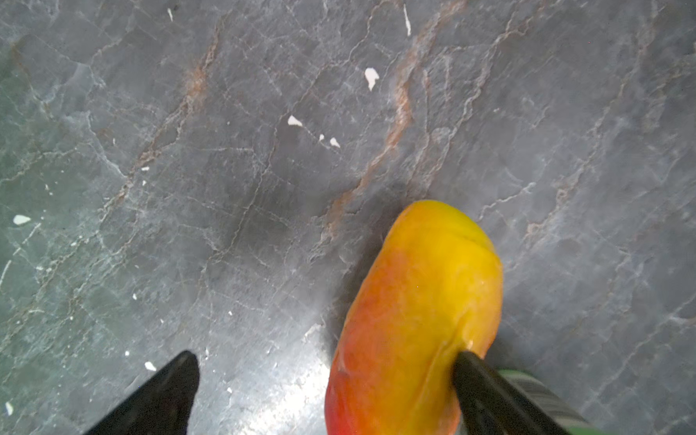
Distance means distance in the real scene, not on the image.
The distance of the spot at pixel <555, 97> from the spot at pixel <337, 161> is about 12 centimetres.
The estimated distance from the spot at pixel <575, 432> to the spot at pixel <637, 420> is 8 centimetres.
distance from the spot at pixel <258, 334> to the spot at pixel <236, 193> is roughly 7 centimetres
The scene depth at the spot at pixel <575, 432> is 12 centimetres.
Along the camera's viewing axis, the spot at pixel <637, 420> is 16 centimetres out.
